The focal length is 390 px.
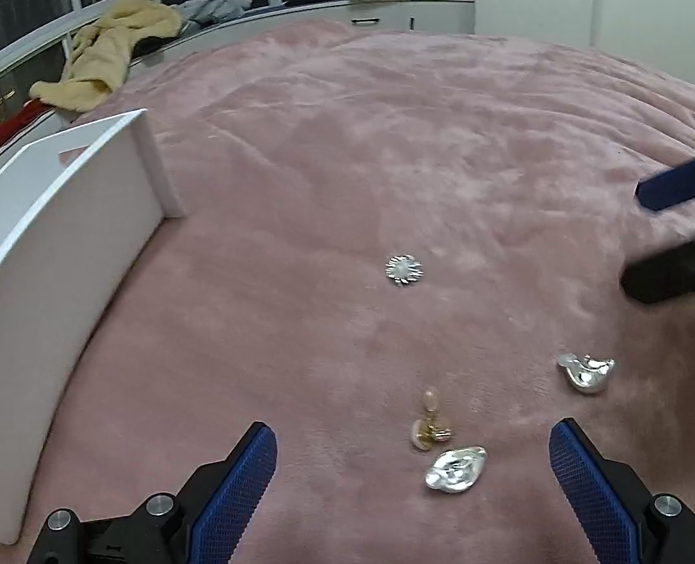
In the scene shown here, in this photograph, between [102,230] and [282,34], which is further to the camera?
[282,34]

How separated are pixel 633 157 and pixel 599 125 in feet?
0.25

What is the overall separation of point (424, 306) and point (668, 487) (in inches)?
6.11

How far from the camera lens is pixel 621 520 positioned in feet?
0.18

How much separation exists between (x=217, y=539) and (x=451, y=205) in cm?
24.6

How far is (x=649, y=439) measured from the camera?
0.411 feet

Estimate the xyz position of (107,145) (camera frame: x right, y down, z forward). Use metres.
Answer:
(-0.165, -0.094, 0.218)

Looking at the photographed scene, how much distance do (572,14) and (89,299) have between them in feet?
4.51

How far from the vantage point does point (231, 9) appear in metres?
1.76

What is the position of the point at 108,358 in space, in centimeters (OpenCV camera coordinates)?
(-15.6, 4.4, 21.5)

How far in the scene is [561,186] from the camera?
0.851 ft

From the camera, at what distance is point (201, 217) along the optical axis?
11.70 inches

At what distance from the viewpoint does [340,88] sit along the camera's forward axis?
1.522 feet

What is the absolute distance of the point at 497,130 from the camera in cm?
33.9

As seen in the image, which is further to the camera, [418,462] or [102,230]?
[102,230]

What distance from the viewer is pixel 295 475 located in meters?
0.16

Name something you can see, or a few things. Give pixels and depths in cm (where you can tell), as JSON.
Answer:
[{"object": "silver flower brooch", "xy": [404, 269], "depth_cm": 22.9}, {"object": "white box", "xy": [23, 289]}, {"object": "yellow cloth", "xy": [106, 53]}, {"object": "pink blanket", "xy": [405, 150], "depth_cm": 32.4}]
